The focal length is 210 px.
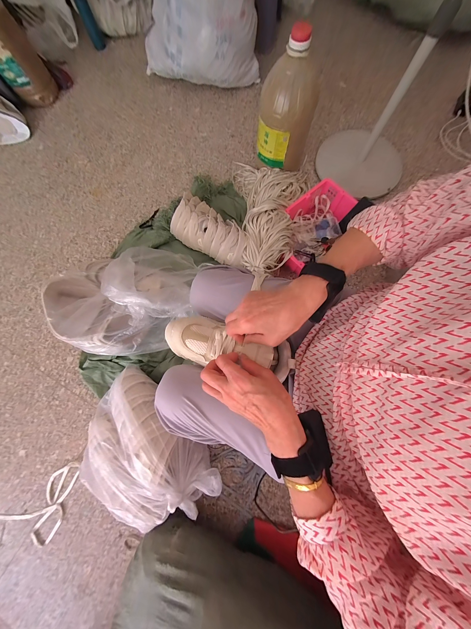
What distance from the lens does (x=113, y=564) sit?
0.64 metres

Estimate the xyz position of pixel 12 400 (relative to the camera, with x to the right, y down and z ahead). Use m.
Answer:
(-0.818, 0.316, 0.767)

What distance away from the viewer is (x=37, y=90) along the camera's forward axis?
0.97 metres

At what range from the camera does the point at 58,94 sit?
3.436 feet

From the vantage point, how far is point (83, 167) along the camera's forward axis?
3.220 ft

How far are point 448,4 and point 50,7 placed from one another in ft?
5.39

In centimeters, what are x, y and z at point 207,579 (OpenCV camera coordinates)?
(-6.3, 59.5, 47.1)

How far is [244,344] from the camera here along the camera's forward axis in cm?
36.4

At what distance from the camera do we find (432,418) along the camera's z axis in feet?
0.61

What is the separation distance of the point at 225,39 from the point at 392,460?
56.18 inches

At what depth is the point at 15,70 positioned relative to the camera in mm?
895

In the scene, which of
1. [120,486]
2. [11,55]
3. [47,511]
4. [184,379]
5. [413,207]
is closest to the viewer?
[413,207]

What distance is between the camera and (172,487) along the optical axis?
21.43 inches

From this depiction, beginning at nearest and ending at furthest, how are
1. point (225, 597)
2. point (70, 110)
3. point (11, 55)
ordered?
point (225, 597)
point (11, 55)
point (70, 110)

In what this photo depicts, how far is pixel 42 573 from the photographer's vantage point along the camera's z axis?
641mm

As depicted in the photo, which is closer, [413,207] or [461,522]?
[461,522]

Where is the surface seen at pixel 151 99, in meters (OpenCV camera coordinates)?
(-0.422, -1.078, 1.053)

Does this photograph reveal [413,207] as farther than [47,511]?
No

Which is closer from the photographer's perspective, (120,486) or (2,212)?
(120,486)

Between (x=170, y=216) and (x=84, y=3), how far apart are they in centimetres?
100.9

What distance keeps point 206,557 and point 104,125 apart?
5.527ft

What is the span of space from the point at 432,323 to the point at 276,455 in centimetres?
23.3

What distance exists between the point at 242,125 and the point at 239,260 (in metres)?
0.79
